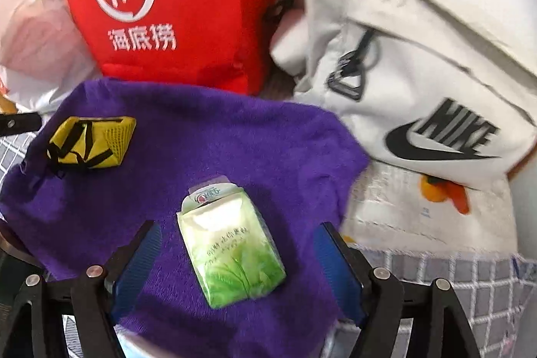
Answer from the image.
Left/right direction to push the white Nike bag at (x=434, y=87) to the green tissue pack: left.
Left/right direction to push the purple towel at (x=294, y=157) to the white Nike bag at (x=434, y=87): right.
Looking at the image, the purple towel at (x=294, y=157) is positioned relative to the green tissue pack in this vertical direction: up.
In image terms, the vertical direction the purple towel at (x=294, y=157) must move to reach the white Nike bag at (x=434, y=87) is up.
